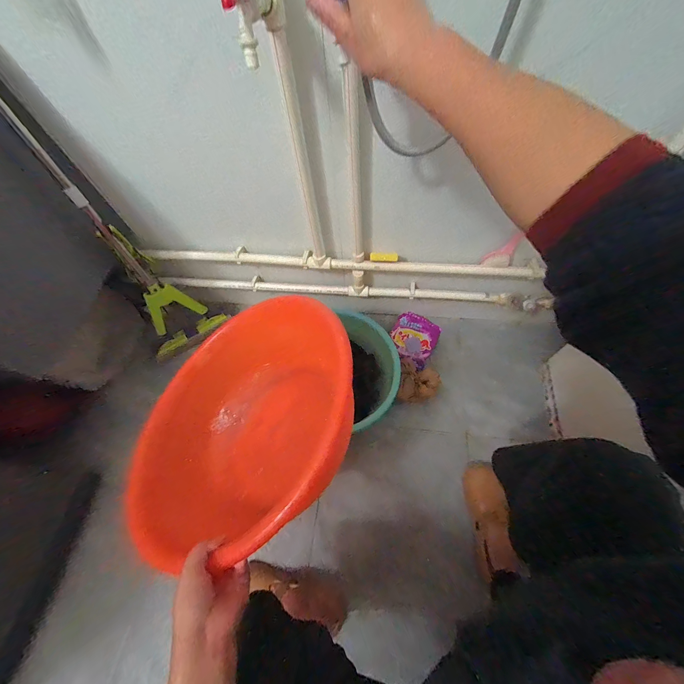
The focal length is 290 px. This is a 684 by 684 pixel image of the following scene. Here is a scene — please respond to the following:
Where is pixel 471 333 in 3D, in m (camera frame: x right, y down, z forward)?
(0.403, -0.026, 0.903)

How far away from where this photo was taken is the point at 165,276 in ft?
2.659

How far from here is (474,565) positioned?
0.617 m

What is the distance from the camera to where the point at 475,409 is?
0.822 m

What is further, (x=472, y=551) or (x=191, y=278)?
(x=191, y=278)

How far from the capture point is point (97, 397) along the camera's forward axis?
818 mm

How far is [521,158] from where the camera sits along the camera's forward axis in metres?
0.215

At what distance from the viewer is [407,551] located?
66.0cm

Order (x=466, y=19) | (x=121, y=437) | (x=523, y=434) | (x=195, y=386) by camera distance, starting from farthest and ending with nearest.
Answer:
(x=121, y=437), (x=523, y=434), (x=195, y=386), (x=466, y=19)

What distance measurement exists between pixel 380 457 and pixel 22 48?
1.038 metres

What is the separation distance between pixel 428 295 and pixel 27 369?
1018 millimetres

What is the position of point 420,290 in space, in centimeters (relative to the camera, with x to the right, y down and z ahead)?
(22.3, -14.7, 82.5)

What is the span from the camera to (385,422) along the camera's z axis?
80.8cm

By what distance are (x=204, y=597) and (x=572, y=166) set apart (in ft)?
1.635

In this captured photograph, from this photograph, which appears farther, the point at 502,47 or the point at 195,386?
the point at 195,386

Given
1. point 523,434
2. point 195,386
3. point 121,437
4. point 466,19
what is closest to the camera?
point 466,19

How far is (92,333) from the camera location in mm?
769

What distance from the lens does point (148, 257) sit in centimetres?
76.8

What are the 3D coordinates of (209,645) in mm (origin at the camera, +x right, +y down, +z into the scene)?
(-127, 290, 276)

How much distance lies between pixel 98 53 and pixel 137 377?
29.70 inches

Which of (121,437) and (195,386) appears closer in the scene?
(195,386)

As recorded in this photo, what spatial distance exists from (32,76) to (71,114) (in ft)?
0.197

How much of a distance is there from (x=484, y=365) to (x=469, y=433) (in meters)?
0.208
